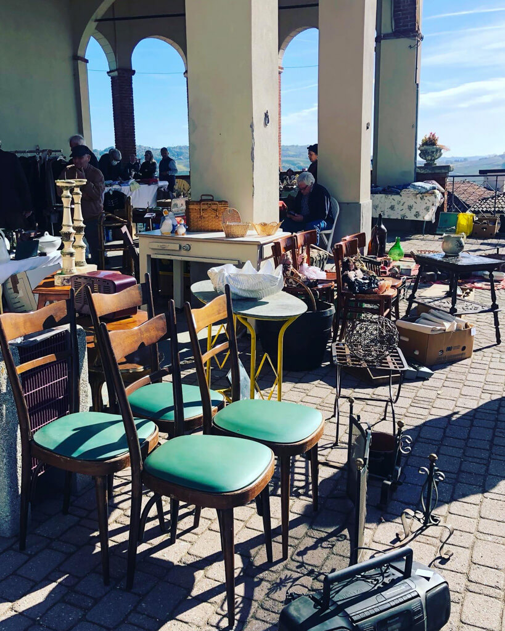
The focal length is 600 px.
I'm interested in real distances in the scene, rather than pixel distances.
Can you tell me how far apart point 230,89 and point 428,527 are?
477cm

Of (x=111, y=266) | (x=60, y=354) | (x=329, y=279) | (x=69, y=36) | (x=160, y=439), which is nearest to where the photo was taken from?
(x=60, y=354)

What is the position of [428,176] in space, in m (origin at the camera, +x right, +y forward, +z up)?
(4.03, 13.66, 3.19)

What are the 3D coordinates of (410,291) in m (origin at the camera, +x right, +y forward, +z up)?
(2.09, 7.86, 0.32)

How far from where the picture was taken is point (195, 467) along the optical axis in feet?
7.75

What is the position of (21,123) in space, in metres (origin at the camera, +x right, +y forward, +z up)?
(-4.28, 11.06, 3.57)

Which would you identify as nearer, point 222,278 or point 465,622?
point 465,622

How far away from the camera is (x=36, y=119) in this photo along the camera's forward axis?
11.4 meters

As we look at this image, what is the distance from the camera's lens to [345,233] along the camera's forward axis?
32.1ft

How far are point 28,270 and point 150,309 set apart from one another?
2.34 m

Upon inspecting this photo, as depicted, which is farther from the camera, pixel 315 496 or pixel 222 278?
pixel 222 278

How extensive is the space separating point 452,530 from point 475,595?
11.7 inches

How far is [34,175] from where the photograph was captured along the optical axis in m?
9.22

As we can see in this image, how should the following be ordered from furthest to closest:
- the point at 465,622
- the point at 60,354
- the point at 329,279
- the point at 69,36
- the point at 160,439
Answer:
the point at 69,36 > the point at 329,279 > the point at 160,439 > the point at 60,354 > the point at 465,622

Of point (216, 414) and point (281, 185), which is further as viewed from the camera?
point (281, 185)

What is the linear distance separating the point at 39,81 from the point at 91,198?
5.43 meters

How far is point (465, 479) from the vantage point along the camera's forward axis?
3.41 meters

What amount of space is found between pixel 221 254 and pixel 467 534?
142 inches

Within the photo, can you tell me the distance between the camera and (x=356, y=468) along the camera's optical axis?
2.87m

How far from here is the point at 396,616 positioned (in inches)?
78.5

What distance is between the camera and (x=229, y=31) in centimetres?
595

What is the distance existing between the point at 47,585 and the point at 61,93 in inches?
453

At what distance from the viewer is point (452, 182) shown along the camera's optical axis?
1387cm
